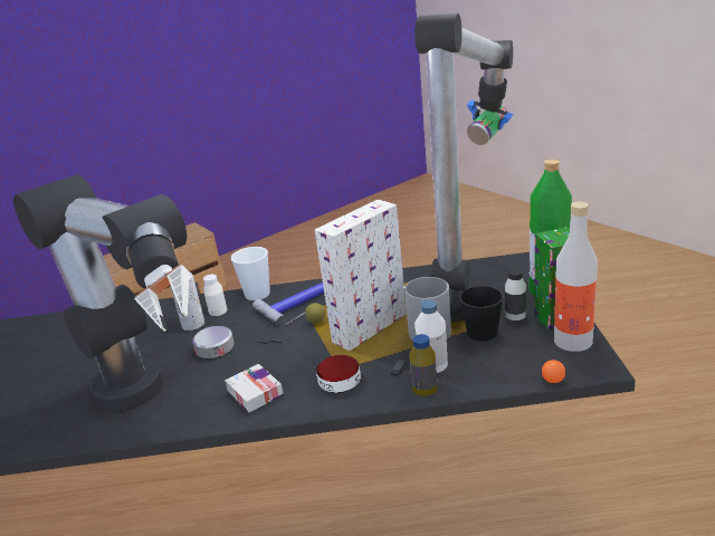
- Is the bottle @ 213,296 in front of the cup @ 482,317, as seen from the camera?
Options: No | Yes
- No
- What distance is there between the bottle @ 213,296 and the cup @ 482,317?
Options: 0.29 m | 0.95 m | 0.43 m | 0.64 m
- 0.64 m
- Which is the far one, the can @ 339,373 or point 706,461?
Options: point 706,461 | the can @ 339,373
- point 706,461
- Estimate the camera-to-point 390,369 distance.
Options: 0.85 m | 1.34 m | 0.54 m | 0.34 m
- 1.34 m
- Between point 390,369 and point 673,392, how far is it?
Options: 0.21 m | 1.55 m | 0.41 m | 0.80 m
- 1.55 m
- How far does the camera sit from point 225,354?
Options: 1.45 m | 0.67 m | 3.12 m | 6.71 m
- 1.45 m
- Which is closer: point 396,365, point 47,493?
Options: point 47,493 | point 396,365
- point 396,365
